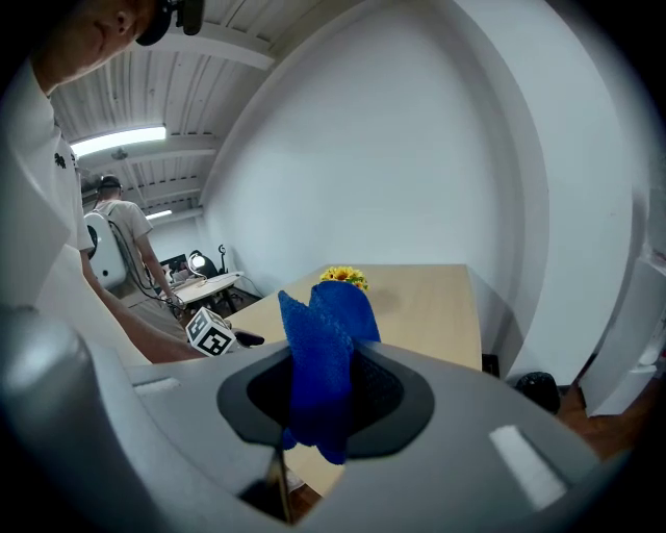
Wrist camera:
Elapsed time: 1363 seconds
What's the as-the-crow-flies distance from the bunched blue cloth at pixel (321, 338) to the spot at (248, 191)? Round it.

The distance is about 81 inches.

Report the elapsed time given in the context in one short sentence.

The elapsed time is 1363 seconds.

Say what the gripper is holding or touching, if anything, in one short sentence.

The gripper is holding a bunched blue cloth.

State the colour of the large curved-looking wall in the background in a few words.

Plain white

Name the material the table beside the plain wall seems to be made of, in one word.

Wood

